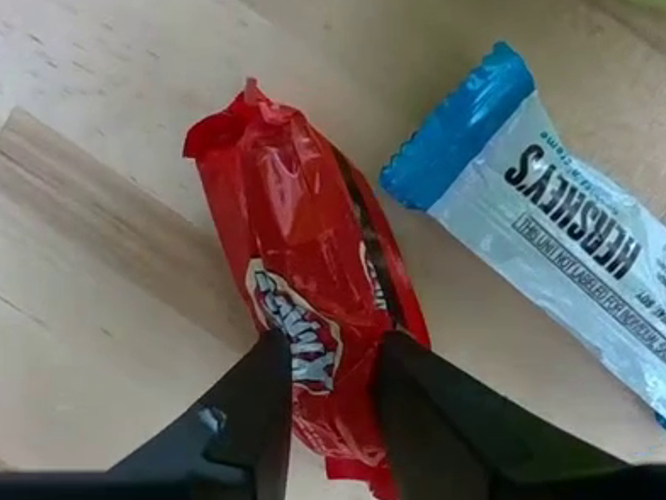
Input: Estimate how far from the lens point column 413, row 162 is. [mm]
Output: approximately 107 mm
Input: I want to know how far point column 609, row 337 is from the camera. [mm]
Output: approximately 115 mm
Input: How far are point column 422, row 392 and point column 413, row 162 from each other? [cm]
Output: approximately 4.6 cm
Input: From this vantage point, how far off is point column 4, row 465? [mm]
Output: approximately 127 mm
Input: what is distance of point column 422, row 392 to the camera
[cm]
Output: approximately 8.0 cm
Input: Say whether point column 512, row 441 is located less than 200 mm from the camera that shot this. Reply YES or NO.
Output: YES
